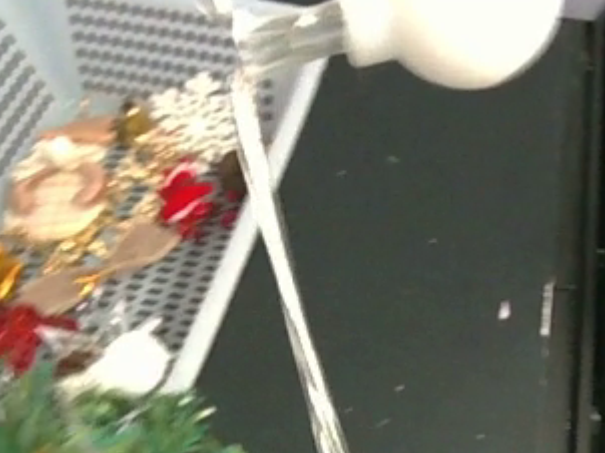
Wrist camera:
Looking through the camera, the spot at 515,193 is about 60.9 cm away.
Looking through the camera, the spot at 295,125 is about 51.5 cm away.
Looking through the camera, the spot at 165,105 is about 64.4 cm away.
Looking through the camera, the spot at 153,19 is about 62.5 cm away.
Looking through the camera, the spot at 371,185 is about 62.1 cm away.
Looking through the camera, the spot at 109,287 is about 55.9 cm away.
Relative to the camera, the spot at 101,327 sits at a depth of 52.5 cm.
